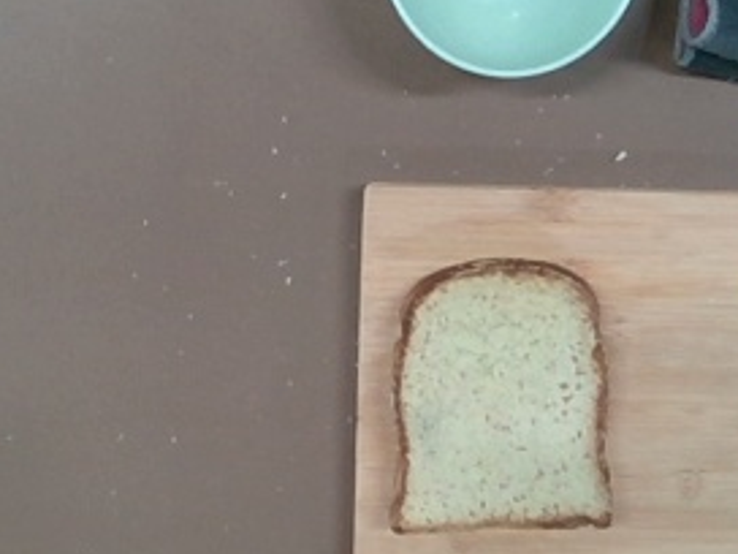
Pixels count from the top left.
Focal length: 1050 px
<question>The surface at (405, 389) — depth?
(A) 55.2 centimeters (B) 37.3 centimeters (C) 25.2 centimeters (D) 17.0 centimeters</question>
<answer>(A) 55.2 centimeters</answer>
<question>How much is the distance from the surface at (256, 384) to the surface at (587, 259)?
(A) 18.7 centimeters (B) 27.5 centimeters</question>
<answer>(A) 18.7 centimeters</answer>
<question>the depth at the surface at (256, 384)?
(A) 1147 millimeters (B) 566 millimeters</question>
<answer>(B) 566 millimeters</answer>
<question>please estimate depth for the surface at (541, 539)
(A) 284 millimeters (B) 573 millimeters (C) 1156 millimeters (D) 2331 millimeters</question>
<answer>(B) 573 millimeters</answer>
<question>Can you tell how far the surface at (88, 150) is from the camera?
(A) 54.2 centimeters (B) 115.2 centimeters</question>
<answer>(A) 54.2 centimeters</answer>
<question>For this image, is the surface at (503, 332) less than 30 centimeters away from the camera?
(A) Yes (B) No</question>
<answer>(B) No</answer>
